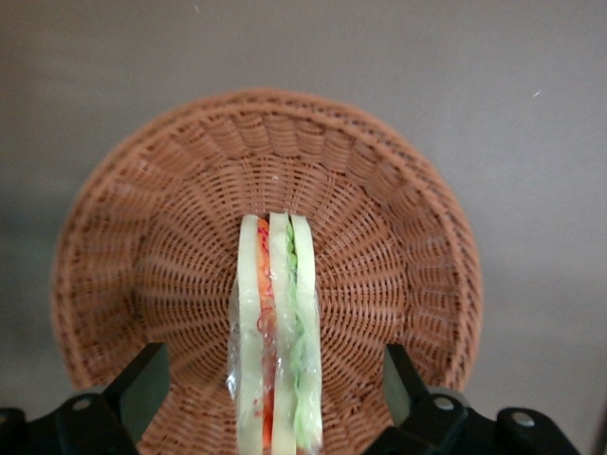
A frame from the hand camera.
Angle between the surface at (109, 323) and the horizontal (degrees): 59 degrees
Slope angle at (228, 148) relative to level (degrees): 62 degrees
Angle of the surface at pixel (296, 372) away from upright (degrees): 61 degrees
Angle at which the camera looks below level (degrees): 84 degrees
